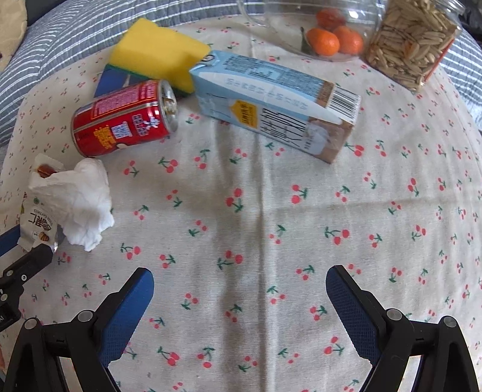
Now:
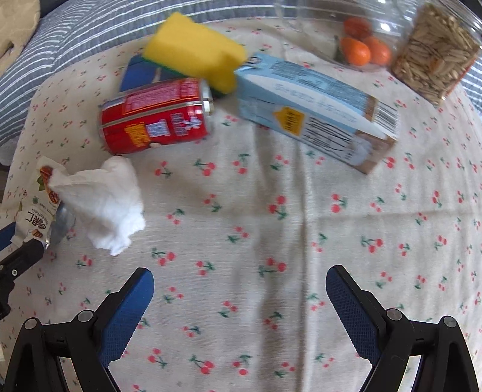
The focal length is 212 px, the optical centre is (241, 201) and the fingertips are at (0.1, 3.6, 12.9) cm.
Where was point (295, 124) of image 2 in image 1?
[250, 116]
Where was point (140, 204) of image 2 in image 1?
[108, 202]
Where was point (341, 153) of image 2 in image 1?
[300, 142]
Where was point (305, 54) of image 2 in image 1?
[274, 49]
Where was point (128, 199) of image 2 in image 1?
[96, 197]
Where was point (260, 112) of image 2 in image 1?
[218, 108]
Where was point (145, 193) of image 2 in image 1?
[114, 192]
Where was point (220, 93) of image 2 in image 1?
[185, 93]
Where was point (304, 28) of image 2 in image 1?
[272, 23]
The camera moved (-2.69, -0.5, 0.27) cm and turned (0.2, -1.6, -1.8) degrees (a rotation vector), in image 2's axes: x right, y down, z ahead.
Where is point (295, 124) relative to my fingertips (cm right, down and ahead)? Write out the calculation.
In image 1: (250, 116)
Lens distortion: too large to triangulate
Estimated depth ≈ 14.4 cm
Right of the camera ≈ 3.9 cm
Down from the camera ≈ -5.6 cm
From the fingertips = (right, down, depth) - fingertips = (3.9, -5.6, 14.4) - (0.1, 3.6, 12.9) = (3.8, -9.2, 1.5) cm
Between the fingers? no
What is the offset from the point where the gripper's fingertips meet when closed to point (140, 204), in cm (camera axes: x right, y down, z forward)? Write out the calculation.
In image 1: (108, 202)
Lens distortion: too large to triangulate
Estimated depth ≈ 14.4 cm
Right of the camera ≈ -7.5 cm
Down from the camera ≈ 0.2 cm
From the fingertips = (right, down, depth) - fingertips = (-7.5, 0.2, 14.4) - (0.1, 3.6, 12.9) = (-7.6, -3.4, 1.5) cm
Between the fingers? no
